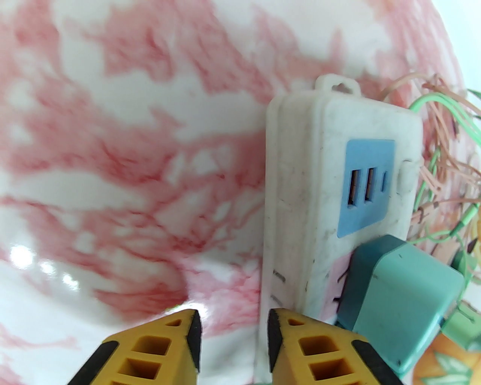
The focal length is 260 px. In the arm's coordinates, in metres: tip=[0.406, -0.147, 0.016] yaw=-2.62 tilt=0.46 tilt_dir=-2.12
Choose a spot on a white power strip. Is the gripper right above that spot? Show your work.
White power strip: pixel (343, 162)
Going straight down, the gripper lands at: (209, 296)
Offset right in the picture ≈ 0.029 m
Offset up in the picture ≈ 0.059 m
Picture right, in the arm's axes = (cos(yaw), sin(yaw)) = (cos(-2.62), sin(-2.62)) = (-0.867, -0.498)
Picture up, in the arm's axes = (-sin(yaw), cos(yaw)) = (0.498, -0.867)
Move = offset right × picture right + offset up × picture up = 0.029 × (-0.867, -0.498) + 0.059 × (0.498, -0.867) = (0.004, -0.066) m
Target = tip + move = (0.406, -0.147) + (0.004, -0.066) = (0.410, -0.213) m
Length of the move = √(0.004² + (-0.066)²) = 0.066 m
Lined up (within 0.02 m)? 0.066 ≥ 0.02, so no
